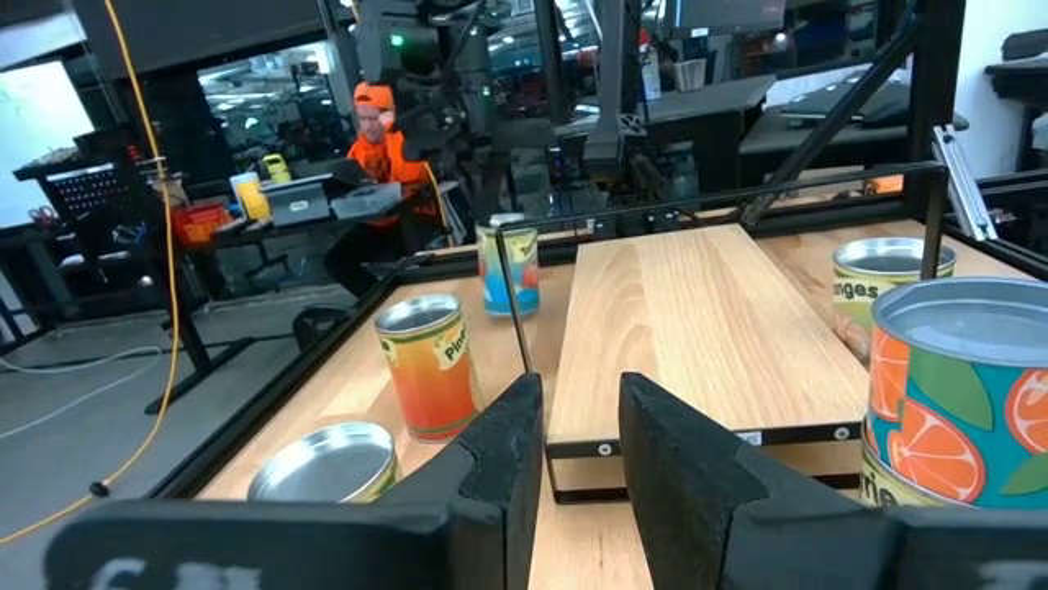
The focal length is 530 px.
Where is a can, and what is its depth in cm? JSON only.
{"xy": [420, 326], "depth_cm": 38.6}
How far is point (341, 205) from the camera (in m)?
1.848
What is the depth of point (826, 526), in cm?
4.3
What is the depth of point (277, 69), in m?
3.135
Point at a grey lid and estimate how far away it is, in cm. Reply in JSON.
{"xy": [973, 320], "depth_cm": 17.8}
